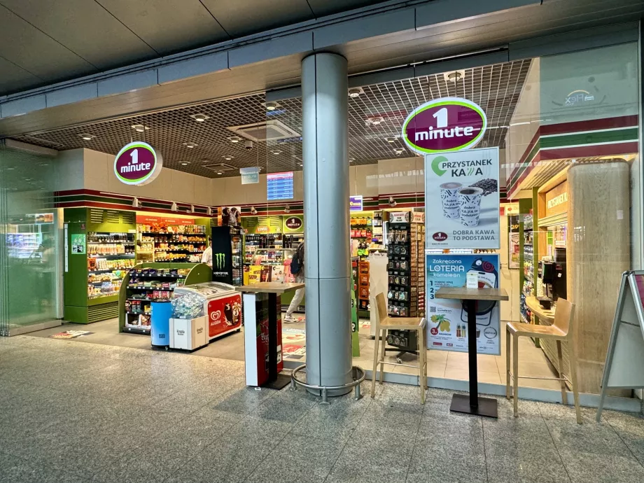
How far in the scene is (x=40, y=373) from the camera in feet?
15.2

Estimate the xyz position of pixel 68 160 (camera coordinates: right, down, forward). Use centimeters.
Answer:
(-517, -165, 791)

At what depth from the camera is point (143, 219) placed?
9.96 m

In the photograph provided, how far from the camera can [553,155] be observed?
12.5ft

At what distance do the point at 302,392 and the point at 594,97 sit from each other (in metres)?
4.00

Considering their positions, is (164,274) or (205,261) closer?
(164,274)

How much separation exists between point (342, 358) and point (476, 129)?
2673 mm

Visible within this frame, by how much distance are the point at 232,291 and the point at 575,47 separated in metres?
5.65

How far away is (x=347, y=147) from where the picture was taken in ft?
12.9

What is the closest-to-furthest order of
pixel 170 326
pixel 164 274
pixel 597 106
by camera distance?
pixel 597 106, pixel 170 326, pixel 164 274

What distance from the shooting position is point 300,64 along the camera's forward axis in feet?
13.5

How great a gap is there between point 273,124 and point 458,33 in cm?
237

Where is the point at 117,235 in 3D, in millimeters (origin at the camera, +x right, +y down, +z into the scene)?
(-4522, -132, 8586)

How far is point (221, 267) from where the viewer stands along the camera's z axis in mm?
6887

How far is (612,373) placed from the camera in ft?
10.2

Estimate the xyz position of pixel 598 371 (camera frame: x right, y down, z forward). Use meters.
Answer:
(2.56, 1.20, 3.58)

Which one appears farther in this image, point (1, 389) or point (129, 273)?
point (129, 273)

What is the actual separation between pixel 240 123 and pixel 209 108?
85 cm

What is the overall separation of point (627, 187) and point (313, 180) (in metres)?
2.91

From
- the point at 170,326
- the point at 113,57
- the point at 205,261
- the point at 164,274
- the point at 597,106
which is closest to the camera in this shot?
the point at 597,106

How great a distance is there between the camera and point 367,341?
6.04 meters

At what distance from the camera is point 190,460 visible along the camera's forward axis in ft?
8.75

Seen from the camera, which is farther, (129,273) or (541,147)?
(129,273)
